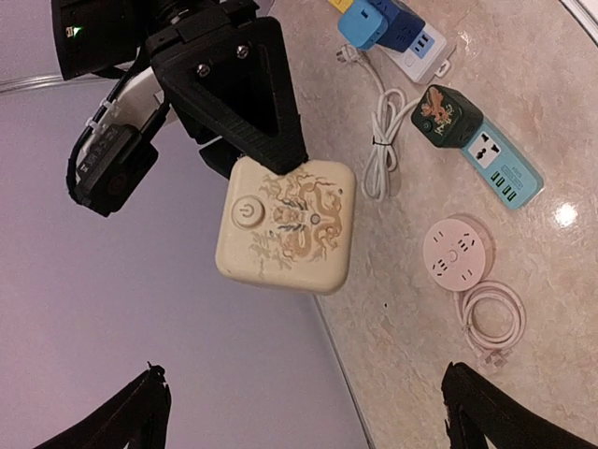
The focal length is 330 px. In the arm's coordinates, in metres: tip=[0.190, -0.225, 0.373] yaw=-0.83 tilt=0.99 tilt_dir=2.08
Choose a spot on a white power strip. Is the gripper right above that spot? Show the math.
White power strip: at (424, 60)
Where the gripper would land: (568, 217)
Offset right in the image ≈ -0.195 m
Offset up in the image ≈ 0.184 m
Image right, in the arm's axes = (cos(yaw), sin(yaw)) = (cos(-0.83), sin(-0.83)) = (0.675, -0.738)
Image up, in the arm's axes = (-sin(yaw), cos(yaw)) = (0.738, 0.675)
Move = offset right · image right + offset up · image up = -0.195 · (0.675, -0.738) + 0.184 · (0.738, 0.675) = (0.004, 0.268) m
Target = tip + move = (0.190, -0.225) + (0.004, 0.268) = (0.194, 0.043) m
Length of the move = √(0.004² + 0.268²) = 0.268 m
Lined up (within 0.02 m)? 0.268 ≥ 0.02, so no
